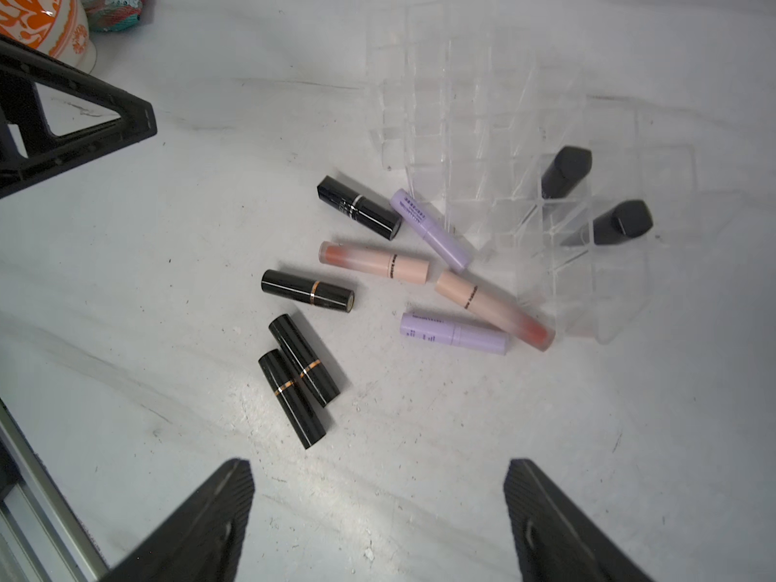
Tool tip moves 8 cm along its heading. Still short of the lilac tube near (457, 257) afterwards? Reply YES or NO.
YES
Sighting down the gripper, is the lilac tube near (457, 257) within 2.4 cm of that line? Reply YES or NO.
NO
